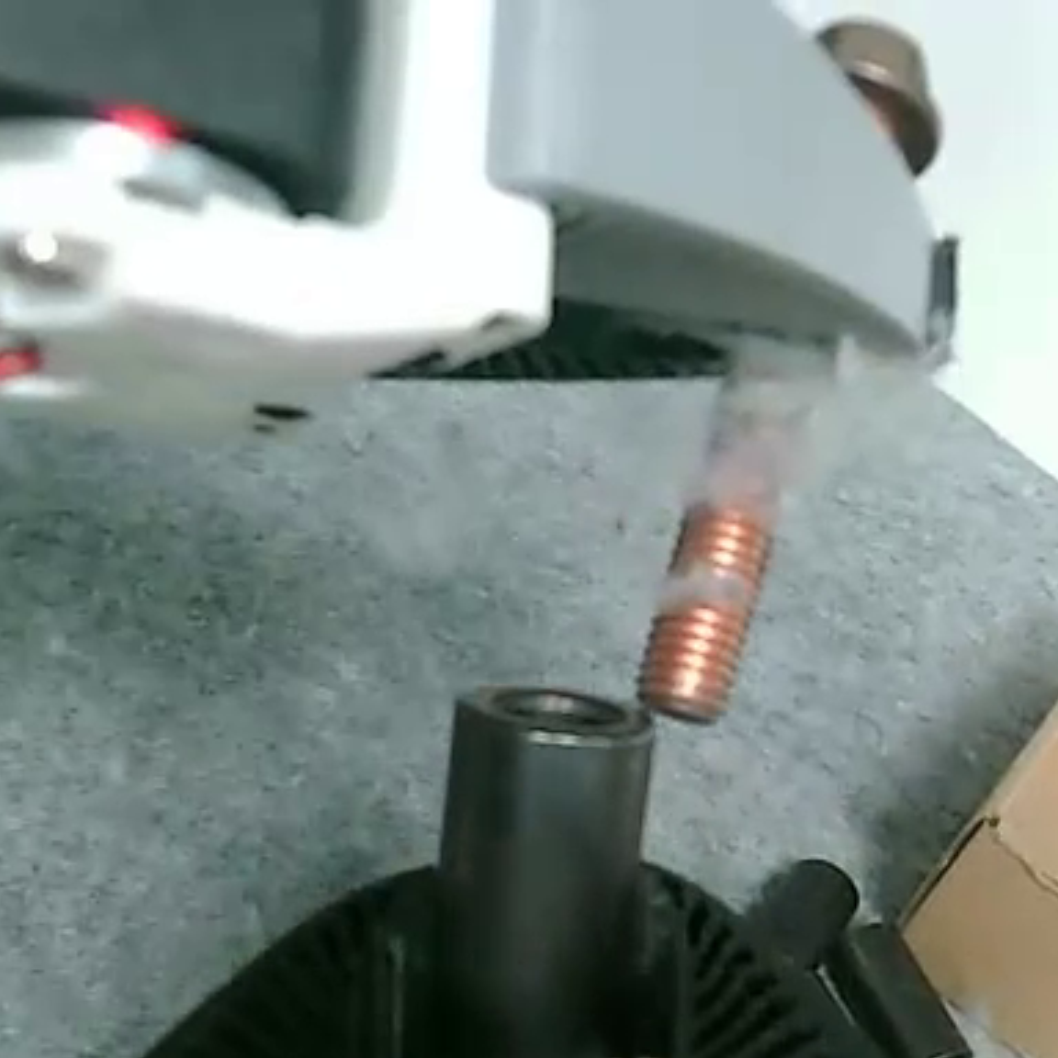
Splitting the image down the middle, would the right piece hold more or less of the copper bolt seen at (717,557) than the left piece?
more
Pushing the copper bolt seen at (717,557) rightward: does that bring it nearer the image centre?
no
